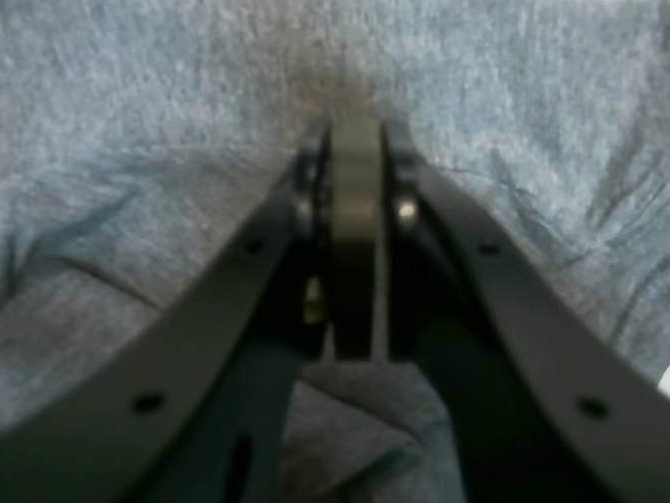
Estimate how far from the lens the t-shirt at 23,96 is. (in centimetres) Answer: About 17.3 centimetres.
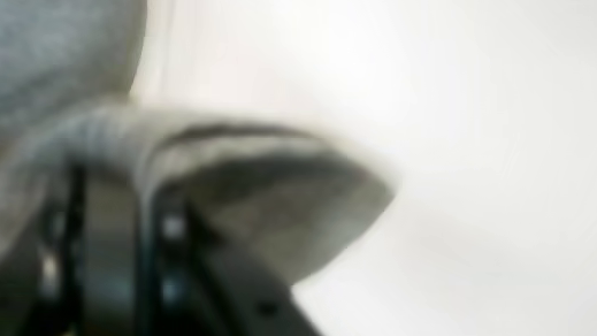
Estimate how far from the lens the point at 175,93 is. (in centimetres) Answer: About 20.9 centimetres.
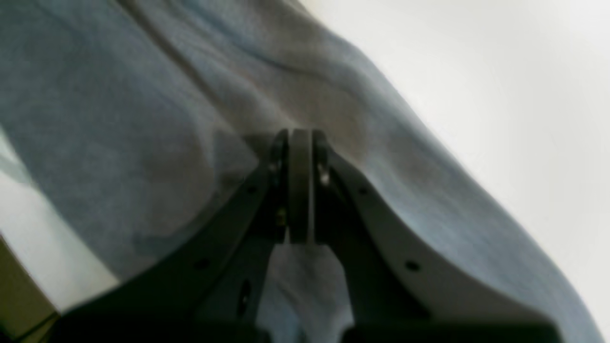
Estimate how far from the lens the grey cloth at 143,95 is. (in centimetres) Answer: About 15.5 centimetres.
